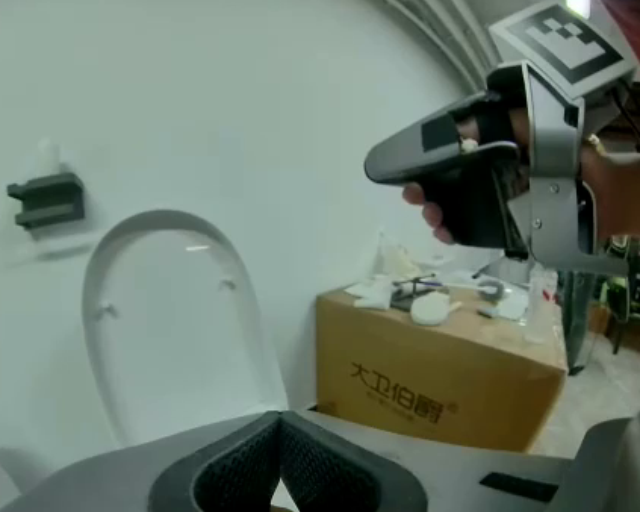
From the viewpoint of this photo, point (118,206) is 43.6 cm away.
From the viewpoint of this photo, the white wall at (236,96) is 64.3 cm away.
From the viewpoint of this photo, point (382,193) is 116.1 cm away.
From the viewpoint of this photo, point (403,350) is 59.3 cm away.
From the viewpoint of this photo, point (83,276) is 24.8 cm away.
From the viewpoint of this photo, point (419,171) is 14.2 cm away.
